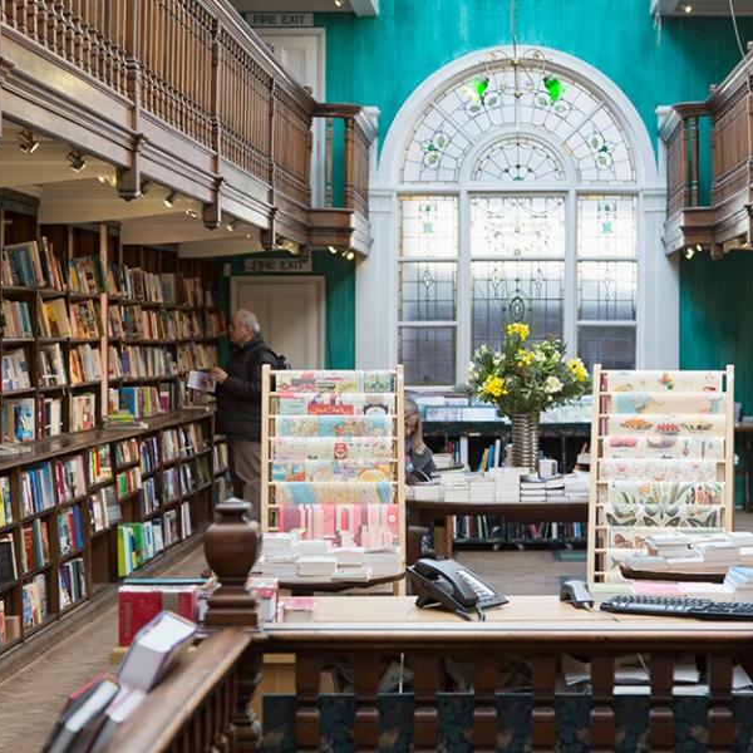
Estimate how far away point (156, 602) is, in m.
3.688
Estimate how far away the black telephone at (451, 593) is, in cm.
442.2
